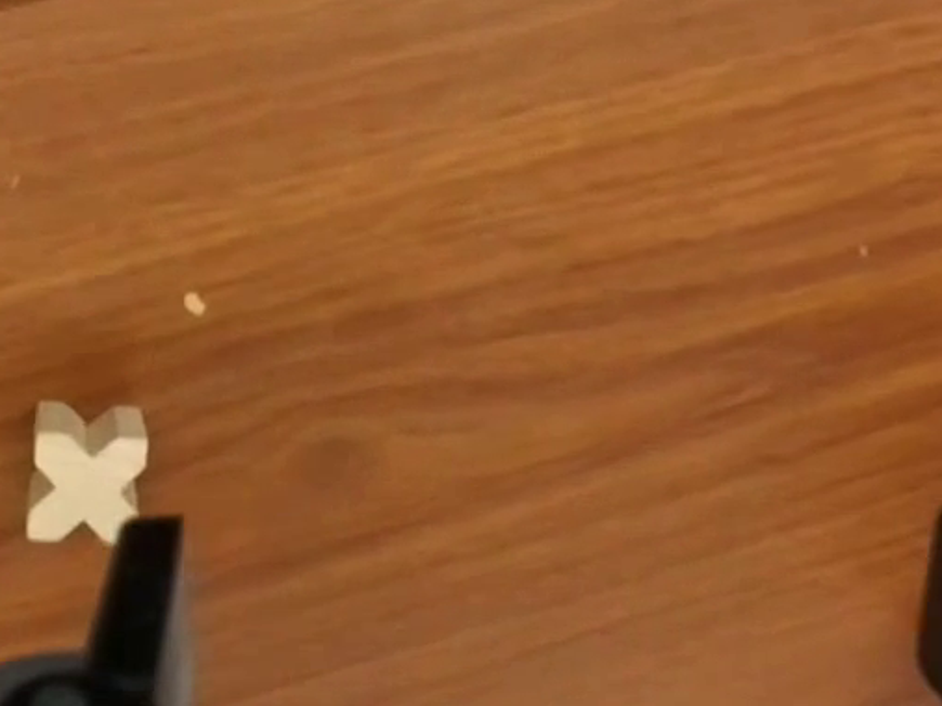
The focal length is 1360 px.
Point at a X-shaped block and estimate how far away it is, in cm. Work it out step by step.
Location: (88, 452)
Endpoints: (36, 470), (135, 478)
Apparent span = √((135 − 36)² + (478 − 470)²) = 99 px
Real span ≈ 2.1 cm
Distance from the camera = focal length × real span / apparent span = 1360 × 2.1 / 99 = 28.8 cm
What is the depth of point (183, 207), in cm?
30.8
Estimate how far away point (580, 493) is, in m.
0.351
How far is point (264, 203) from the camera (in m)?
0.311
